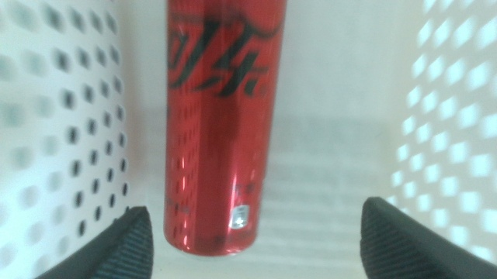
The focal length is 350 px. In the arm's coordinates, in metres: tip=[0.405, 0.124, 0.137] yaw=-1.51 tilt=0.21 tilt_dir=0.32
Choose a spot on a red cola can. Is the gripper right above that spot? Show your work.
Red cola can: at (221, 116)
Spot straight below the gripper: (265, 172)
Offset right in the image: about -0.019 m
Offset up in the image: about 0.032 m
Image right, in the arm's axes = (cos(yaw), sin(yaw)) = (cos(-1.51), sin(-1.51)) = (0.061, -0.998)
Image up, in the arm's axes = (-sin(yaw), cos(yaw)) = (0.998, 0.061)
Move = offset right * image right + offset up * image up = -0.019 * (0.061, -0.998) + 0.032 * (0.998, 0.061) = (0.031, 0.021) m
Goal = tip + move = (0.405, 0.124) + (0.031, 0.021) = (0.436, 0.145) m
Length of the move = sqrt(0.031^2 + 0.021^2) = 0.037 m
Lined up (within 0.02 m)? 0.037 >= 0.02, so no
